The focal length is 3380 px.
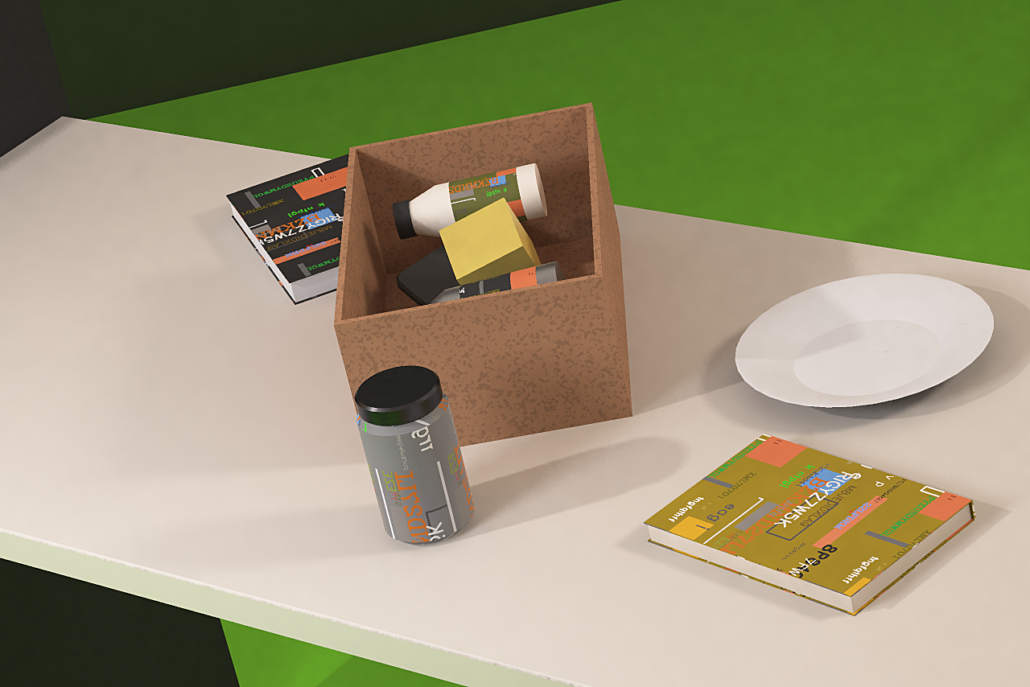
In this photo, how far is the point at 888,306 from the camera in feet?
8.388

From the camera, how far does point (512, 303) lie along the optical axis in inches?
96.94

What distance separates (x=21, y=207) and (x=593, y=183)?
27.05 inches

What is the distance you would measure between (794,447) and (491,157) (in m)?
0.461

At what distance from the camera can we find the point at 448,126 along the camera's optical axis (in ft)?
15.918

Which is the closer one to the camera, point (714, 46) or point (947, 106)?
point (947, 106)

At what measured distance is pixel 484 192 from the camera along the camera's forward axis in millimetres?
2657

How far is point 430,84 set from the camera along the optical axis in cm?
499.4

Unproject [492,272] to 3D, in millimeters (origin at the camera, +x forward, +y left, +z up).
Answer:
(2558, 17, 54)

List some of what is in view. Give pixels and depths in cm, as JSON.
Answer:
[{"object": "cube", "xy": [488, 244], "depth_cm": 256.3}, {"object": "bottle", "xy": [471, 199], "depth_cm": 265.8}]

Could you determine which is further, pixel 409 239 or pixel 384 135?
pixel 384 135

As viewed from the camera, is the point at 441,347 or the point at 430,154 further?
the point at 430,154

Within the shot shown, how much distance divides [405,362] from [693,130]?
7.344 ft

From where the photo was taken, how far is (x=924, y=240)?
4269 mm

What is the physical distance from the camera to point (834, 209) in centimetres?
439.0

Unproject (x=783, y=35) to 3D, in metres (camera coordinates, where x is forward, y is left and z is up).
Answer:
(4.891, -0.389, 0.446)

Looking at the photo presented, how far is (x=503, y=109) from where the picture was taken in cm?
486.7

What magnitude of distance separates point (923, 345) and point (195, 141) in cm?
86.2
